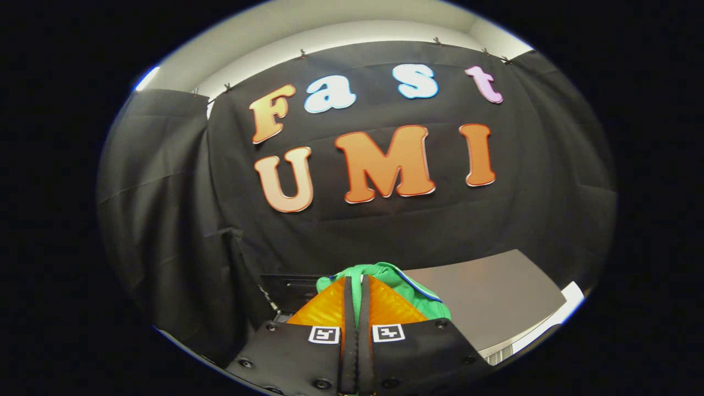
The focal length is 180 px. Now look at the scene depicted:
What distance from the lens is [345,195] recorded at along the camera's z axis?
785mm

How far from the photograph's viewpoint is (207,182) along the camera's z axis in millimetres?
754

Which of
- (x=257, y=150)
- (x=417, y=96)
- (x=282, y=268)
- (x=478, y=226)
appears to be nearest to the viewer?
(x=417, y=96)

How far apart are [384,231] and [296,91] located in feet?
3.046

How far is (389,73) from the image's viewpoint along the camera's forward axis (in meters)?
0.622

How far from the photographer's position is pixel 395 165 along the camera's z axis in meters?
0.715

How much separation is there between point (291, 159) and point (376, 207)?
0.467 metres

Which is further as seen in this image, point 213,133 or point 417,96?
point 213,133

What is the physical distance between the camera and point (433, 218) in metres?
0.758

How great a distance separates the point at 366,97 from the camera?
26.42 inches

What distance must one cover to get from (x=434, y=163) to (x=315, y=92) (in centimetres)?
68.7

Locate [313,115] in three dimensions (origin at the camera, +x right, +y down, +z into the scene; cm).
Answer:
(-20.1, -47.7, 72.5)

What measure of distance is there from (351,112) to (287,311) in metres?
0.955

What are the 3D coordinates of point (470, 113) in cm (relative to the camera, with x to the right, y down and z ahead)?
(51.9, -48.0, 59.6)

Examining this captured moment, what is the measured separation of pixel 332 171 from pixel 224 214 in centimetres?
70.2

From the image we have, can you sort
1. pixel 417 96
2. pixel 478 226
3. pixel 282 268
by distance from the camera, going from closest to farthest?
pixel 417 96, pixel 478 226, pixel 282 268

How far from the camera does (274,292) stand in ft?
1.651

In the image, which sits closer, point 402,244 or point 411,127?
point 411,127

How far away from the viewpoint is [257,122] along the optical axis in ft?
2.543

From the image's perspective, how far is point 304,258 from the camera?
3.098 ft

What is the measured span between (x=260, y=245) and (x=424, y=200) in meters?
0.952

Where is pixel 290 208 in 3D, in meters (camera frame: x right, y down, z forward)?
(-0.332, 0.020, 0.854)

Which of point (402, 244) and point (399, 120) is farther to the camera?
point (402, 244)
